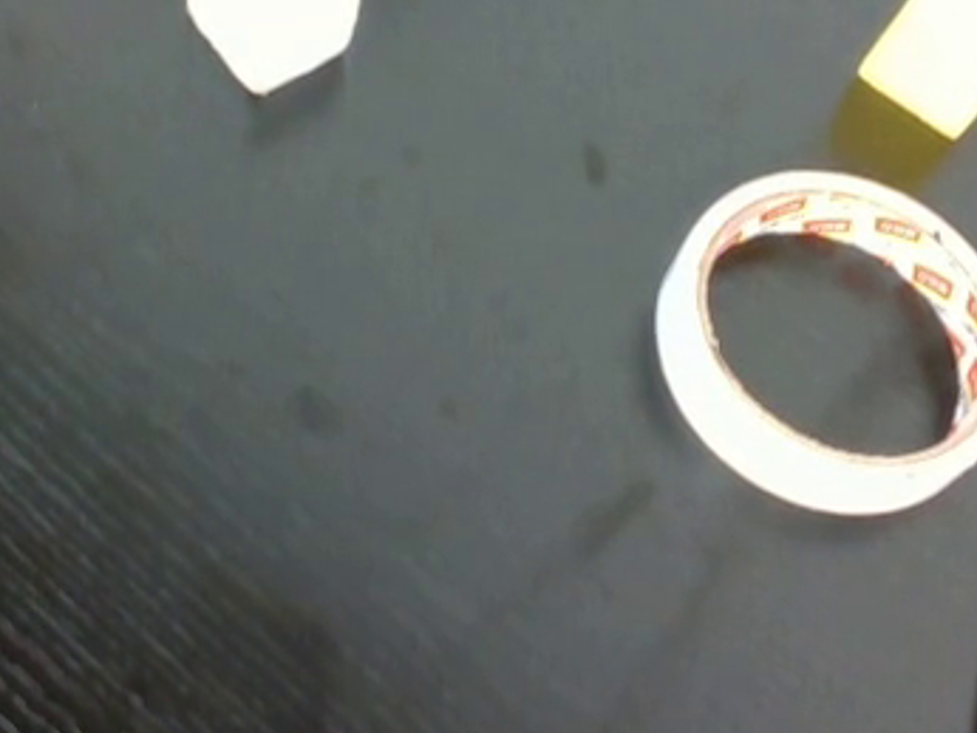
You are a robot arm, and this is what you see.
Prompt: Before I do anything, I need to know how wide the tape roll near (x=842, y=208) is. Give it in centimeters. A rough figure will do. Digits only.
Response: 9

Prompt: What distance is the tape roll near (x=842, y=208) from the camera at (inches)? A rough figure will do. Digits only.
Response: 19

